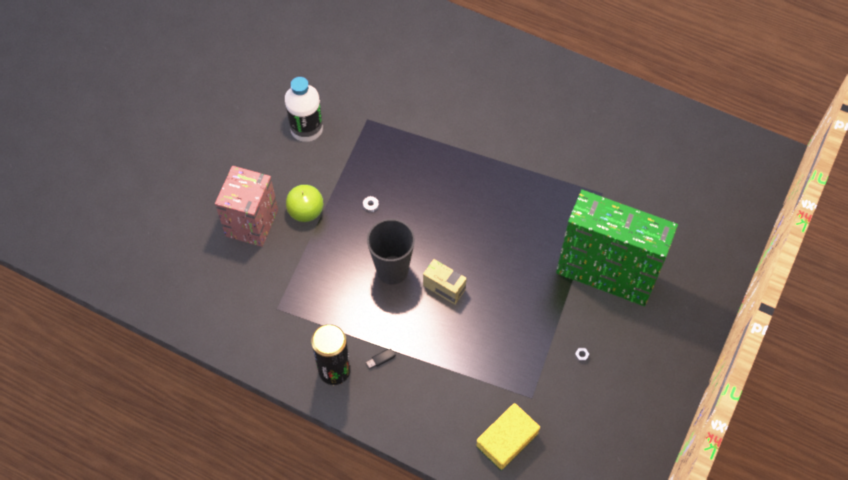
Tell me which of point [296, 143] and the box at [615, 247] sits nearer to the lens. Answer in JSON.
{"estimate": "box at [615, 247]"}
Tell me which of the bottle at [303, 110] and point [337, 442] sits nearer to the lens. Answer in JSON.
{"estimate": "bottle at [303, 110]"}
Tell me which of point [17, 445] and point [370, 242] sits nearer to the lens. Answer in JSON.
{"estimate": "point [370, 242]"}
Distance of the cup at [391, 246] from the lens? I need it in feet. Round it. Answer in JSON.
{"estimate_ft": 6}
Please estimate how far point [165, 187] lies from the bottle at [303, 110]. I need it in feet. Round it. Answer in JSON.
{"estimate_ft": 1}
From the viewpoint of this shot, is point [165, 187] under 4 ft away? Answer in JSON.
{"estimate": false}
